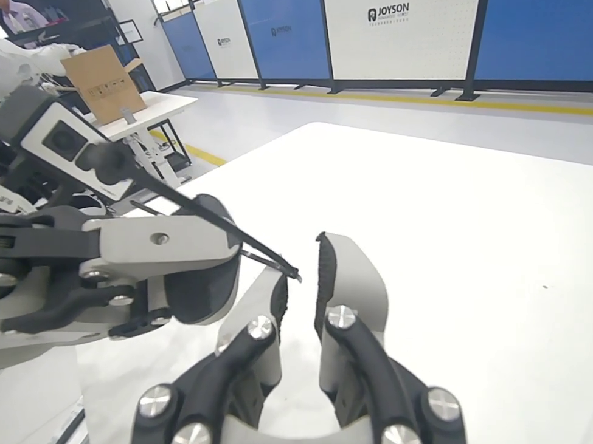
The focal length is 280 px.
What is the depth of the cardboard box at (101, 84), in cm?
126.3
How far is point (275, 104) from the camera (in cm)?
292.9
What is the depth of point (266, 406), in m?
0.214
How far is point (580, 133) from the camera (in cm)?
146.8
